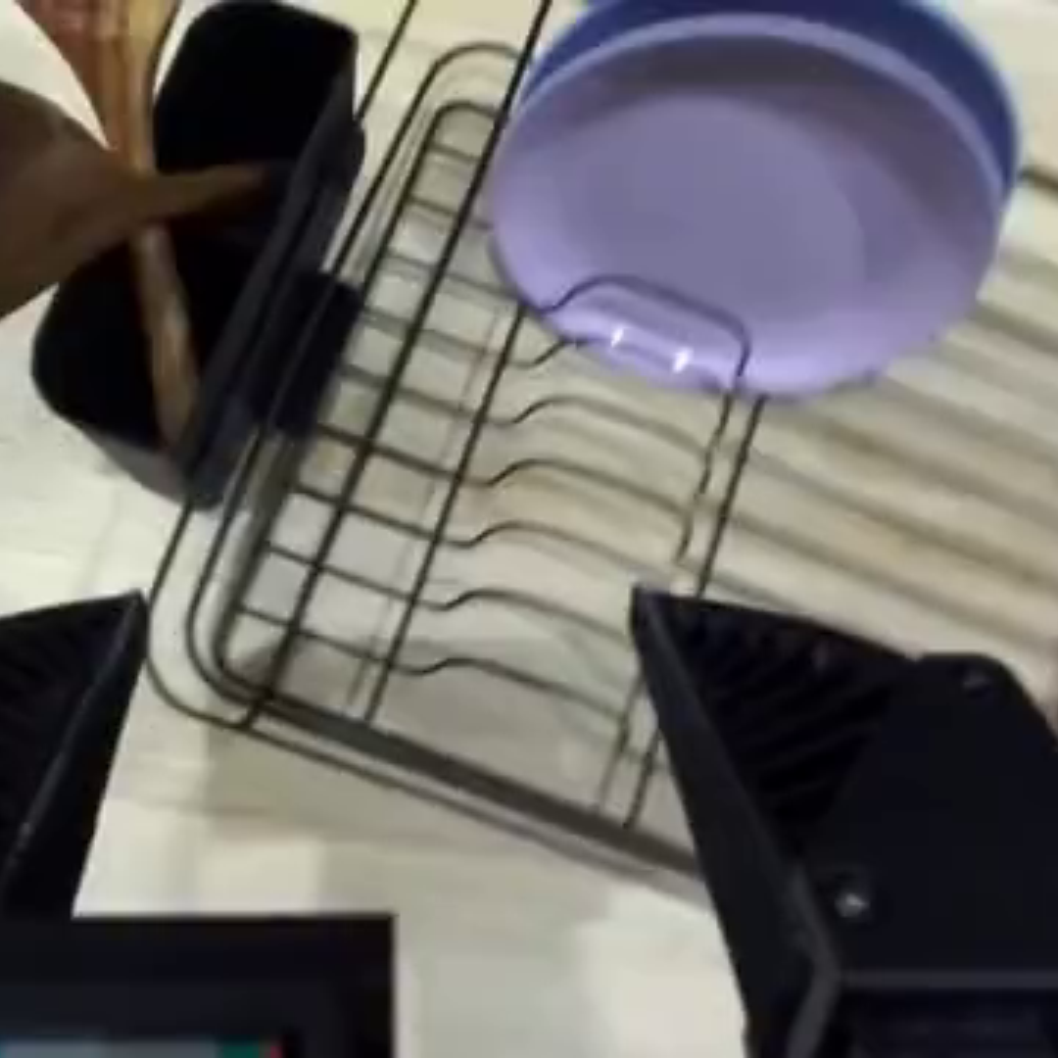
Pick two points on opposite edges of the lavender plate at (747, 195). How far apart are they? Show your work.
Real size ≈ 17.3 cm
Edges: (493, 183), (997, 223)
Size in the image = √((997 - 493)² + (223 - 183)²) = 506 px
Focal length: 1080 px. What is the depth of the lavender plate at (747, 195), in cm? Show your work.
Depth = focal length × real size / size in the image = 1080 × 17.3 / 506 = 36.9 cm
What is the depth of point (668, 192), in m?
0.409
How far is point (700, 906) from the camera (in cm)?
43.0
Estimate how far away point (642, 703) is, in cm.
44.4
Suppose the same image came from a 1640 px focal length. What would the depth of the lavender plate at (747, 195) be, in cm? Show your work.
Depth = focal length × real size / size in the image = 1640 × 17.3 / 506 = 56.1 cm
